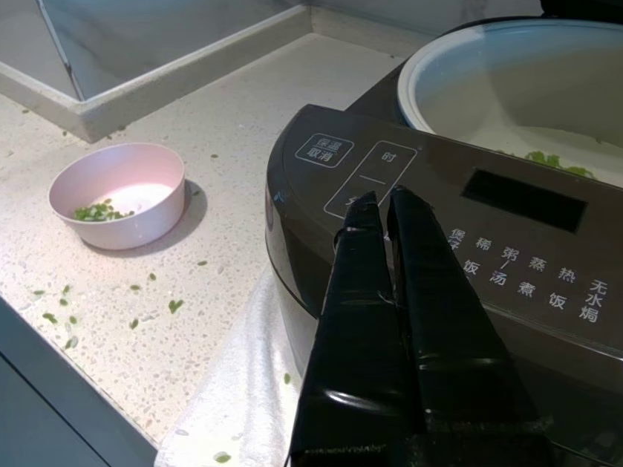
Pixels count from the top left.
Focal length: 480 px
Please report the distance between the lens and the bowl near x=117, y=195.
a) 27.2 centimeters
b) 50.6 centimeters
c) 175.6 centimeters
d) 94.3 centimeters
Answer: b
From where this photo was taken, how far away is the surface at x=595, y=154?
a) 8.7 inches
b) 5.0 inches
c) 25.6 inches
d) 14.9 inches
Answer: d
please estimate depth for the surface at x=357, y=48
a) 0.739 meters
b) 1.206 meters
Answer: a
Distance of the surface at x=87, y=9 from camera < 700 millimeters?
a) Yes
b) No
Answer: a
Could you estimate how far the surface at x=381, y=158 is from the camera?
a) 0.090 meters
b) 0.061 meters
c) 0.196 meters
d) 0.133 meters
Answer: c
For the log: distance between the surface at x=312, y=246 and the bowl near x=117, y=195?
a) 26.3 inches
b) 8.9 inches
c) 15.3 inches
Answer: c
